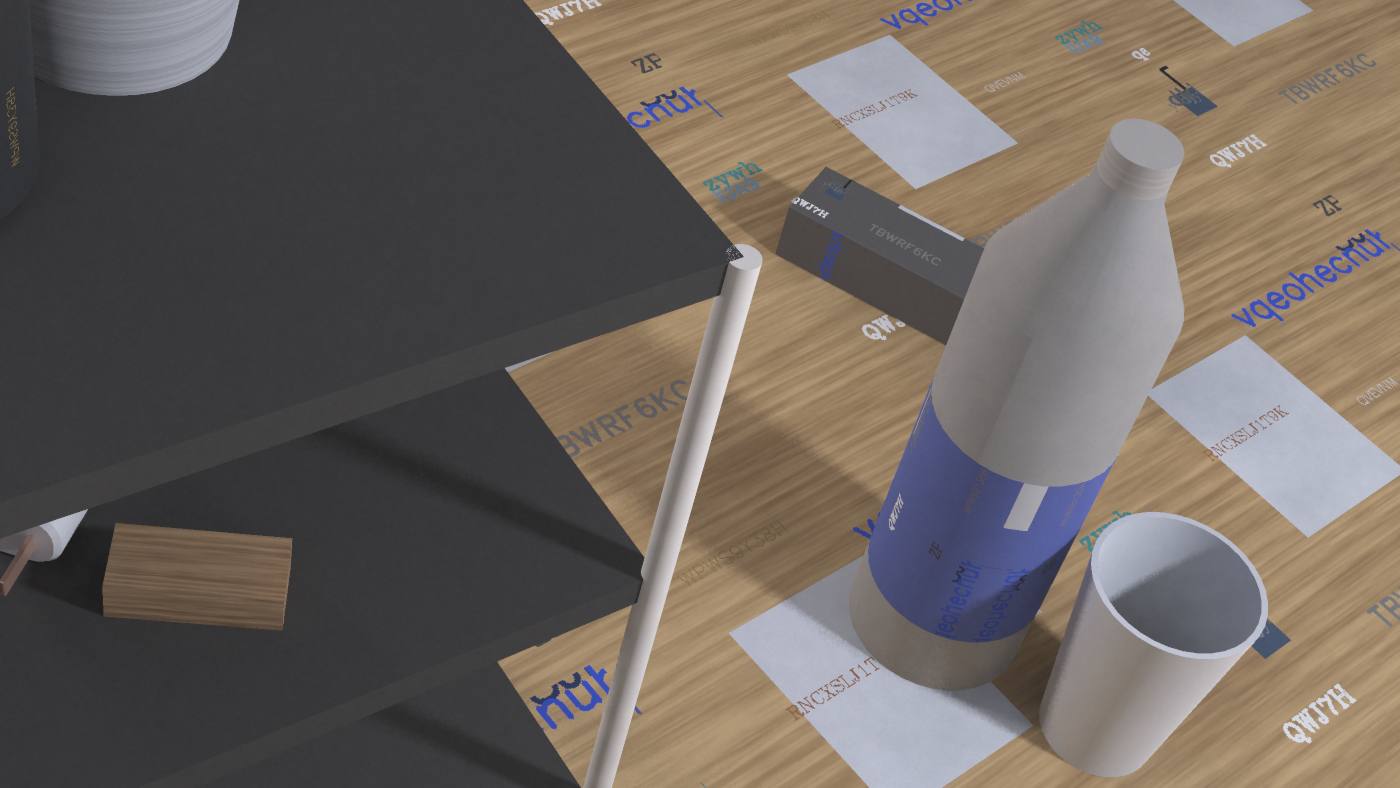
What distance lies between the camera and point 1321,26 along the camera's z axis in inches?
56.89

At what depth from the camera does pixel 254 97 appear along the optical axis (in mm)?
540

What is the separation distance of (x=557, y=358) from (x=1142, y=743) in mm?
365

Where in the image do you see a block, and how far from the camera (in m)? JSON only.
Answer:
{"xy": [197, 577], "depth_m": 0.581}

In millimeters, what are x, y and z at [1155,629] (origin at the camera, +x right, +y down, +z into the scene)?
(218, 113, 969)

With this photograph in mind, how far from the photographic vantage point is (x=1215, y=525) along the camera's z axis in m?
1.09

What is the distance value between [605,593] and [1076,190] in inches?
11.68

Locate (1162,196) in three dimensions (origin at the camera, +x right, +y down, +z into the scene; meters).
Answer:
(0.181, -0.077, 0.794)

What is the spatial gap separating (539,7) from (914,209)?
27.7 cm

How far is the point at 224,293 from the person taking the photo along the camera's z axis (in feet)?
1.61

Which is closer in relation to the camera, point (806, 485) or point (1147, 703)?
point (1147, 703)

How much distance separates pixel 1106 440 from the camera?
859mm

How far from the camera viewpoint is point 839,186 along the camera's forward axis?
3.822 feet

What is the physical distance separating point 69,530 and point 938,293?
63.3 centimetres

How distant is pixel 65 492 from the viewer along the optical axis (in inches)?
17.55

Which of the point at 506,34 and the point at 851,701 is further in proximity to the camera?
the point at 851,701

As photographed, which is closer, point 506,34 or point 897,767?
point 506,34

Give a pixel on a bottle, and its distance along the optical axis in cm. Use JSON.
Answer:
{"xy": [1024, 418], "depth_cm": 84.5}

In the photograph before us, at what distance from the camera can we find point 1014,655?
0.99m
